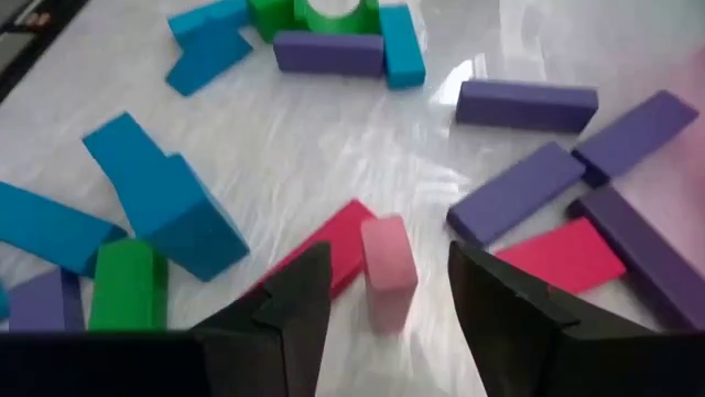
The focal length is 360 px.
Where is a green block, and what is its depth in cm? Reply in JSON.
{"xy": [128, 309], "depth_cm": 16.7}
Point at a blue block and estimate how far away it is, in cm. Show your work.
Pixel: (404, 66)
Edges: (385, 48), (418, 44)
Size in pixels = √((418 − 385)² + (48 − 44)²) = 33 px
Physical size ≈ 2.3 cm
Depth = focal length × physical size / size in pixels = 360 × 2.3 / 33 = 25.1 cm
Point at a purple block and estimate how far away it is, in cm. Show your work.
Pixel: (496, 207)
Edges: (501, 174), (530, 214)
Size in pixels = √((530 − 501)² + (214 − 174)²) = 49 px
Physical size ≈ 2.6 cm
Depth = focal length × physical size / size in pixels = 360 × 2.6 / 49 = 19.1 cm
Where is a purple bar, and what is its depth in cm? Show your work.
Pixel: (644, 128)
Edges: (622, 117), (647, 154)
Size in pixels = √((647 − 622)² + (154 − 117)²) = 45 px
Physical size ≈ 2.6 cm
Depth = focal length × physical size / size in pixels = 360 × 2.6 / 45 = 20.8 cm
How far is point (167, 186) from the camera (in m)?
0.146
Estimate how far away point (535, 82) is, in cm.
24.8
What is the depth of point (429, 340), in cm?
16.8
